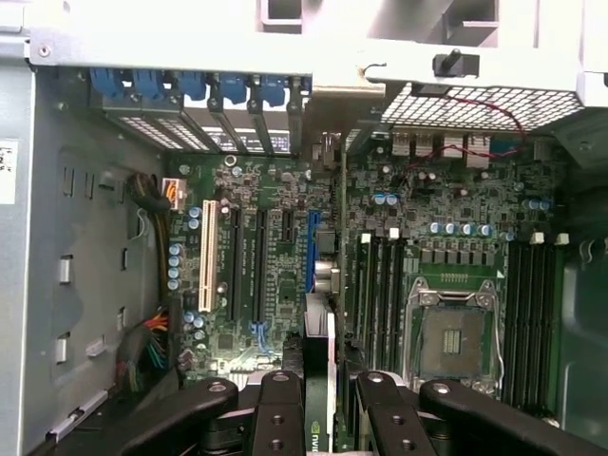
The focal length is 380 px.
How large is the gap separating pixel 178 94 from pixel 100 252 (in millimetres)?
99

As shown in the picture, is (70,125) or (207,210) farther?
(207,210)

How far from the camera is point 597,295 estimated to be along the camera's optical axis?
27.1cm

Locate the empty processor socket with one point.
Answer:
(454,332)

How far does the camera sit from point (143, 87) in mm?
179

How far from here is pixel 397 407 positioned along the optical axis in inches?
3.52

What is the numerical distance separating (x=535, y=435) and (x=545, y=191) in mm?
282

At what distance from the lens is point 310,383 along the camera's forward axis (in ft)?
0.433

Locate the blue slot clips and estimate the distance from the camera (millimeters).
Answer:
(224, 90), 180 millimeters

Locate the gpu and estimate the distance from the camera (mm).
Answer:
(317, 332), 137 mm

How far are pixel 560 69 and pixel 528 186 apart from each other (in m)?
0.174

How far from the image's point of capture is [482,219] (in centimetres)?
30.3

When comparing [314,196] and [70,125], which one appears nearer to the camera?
[70,125]

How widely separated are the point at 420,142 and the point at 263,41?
0.568 ft

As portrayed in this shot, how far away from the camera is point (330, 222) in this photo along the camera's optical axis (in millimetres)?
302

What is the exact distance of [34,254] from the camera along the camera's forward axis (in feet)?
0.519

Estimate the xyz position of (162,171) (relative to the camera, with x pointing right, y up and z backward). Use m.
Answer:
(-0.112, 0.049, -0.298)

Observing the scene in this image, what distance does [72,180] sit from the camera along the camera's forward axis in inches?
7.17

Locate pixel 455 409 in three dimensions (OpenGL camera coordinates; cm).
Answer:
(3.7, -4.4, -9.1)

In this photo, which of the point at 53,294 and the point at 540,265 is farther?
the point at 540,265
